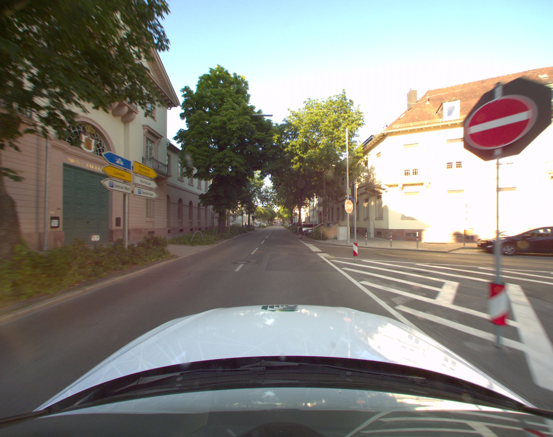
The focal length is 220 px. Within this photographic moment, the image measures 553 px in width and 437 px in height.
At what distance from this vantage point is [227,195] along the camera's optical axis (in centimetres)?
2124

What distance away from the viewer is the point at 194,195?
3048 centimetres

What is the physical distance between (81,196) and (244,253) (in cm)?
1048

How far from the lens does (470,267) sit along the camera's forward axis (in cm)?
753

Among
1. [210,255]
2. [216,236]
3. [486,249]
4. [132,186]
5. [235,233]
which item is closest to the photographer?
[132,186]

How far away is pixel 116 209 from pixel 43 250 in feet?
39.3

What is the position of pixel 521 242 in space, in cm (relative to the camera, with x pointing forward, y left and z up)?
(1101, -1212, -116)

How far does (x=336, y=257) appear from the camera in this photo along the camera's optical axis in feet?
32.7

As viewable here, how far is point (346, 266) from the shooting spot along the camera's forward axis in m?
7.88

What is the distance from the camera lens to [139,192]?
31.2ft

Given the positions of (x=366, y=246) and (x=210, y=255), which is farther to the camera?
(x=366, y=246)

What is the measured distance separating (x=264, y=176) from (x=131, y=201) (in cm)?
1369

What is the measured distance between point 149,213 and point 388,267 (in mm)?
19208

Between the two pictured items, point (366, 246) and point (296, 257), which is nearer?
point (296, 257)

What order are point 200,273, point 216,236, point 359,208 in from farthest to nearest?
1. point 359,208
2. point 216,236
3. point 200,273

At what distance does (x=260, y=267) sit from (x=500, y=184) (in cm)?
1746

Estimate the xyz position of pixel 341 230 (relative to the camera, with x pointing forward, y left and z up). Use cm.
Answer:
(1907, -553, -100)

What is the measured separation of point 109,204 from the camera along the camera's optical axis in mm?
15242

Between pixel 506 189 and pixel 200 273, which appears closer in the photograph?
pixel 200 273

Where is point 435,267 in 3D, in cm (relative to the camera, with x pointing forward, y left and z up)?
(756, -538, -166)

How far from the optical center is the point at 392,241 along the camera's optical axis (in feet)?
54.7

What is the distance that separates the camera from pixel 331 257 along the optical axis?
388 inches

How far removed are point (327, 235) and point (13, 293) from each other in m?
17.5
